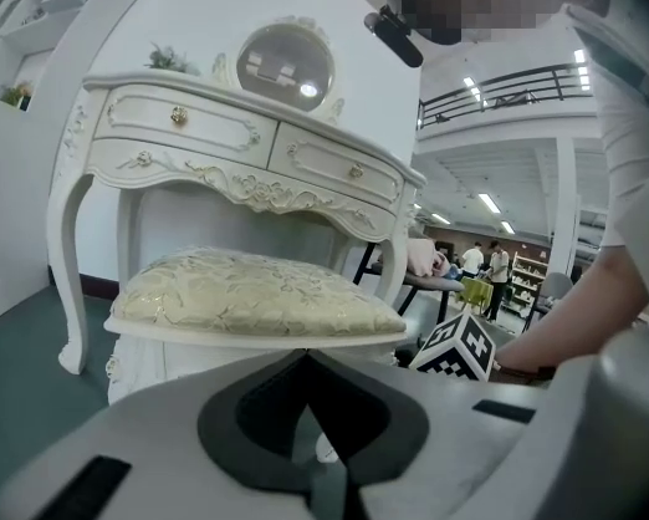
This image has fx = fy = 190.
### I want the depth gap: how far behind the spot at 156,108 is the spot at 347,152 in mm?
207 mm.

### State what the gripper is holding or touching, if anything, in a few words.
Nothing visible

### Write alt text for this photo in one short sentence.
A gripper faces an ornate white dressing table and cushioned stool in a large indoor space with people in the background.

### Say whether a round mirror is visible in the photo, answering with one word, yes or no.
Yes

